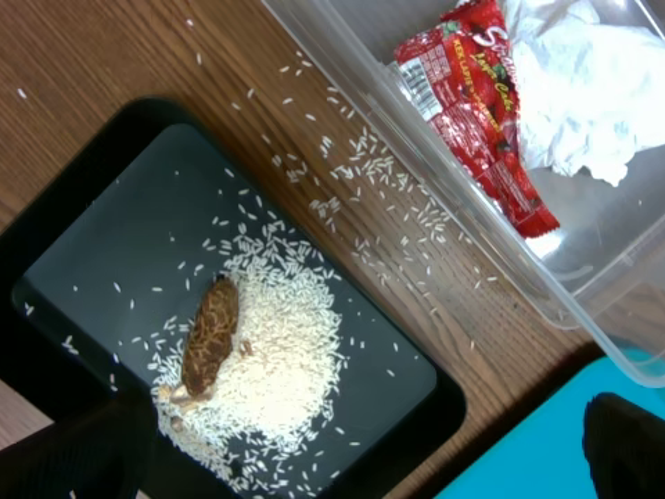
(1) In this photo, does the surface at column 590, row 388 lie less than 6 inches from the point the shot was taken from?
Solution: no
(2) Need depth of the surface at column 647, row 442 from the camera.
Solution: 2.7 inches
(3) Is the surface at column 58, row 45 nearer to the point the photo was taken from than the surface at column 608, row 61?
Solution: no
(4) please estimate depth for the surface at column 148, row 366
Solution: 12.2 inches
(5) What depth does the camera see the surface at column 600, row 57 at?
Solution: 8.5 inches
